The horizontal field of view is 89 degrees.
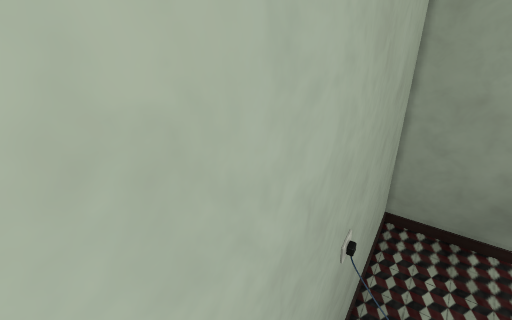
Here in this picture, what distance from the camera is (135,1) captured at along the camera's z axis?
0.14 meters

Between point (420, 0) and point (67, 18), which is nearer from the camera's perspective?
point (67, 18)

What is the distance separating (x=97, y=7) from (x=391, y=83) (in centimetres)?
92.2

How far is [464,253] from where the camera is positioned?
67.25 inches

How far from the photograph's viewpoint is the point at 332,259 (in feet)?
2.43

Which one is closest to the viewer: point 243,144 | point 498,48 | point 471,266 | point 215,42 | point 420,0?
point 215,42

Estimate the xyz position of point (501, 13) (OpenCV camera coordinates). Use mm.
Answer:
(997, -595, 1053)

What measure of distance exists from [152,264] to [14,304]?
0.08 m

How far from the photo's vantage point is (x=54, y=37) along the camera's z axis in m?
0.11

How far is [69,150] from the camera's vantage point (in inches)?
5.09

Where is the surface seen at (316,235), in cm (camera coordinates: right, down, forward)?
(12.6, 15.8, 54.2)

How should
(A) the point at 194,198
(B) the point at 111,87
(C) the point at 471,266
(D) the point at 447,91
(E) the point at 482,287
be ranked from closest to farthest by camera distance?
(B) the point at 111,87 < (A) the point at 194,198 < (D) the point at 447,91 < (E) the point at 482,287 < (C) the point at 471,266

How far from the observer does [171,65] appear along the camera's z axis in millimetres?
165

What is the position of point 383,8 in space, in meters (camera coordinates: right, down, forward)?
(0.273, -0.324, 0.555)

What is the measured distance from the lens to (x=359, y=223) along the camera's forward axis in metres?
1.01

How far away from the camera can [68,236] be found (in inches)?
5.45

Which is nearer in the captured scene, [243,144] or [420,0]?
[243,144]

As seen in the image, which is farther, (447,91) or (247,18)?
(447,91)

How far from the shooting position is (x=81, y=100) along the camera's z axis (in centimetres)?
12.8

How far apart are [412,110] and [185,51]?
1.59 m

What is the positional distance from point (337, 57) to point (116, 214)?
374mm

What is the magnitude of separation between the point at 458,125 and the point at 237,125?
1568 millimetres

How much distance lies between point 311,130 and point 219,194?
201mm
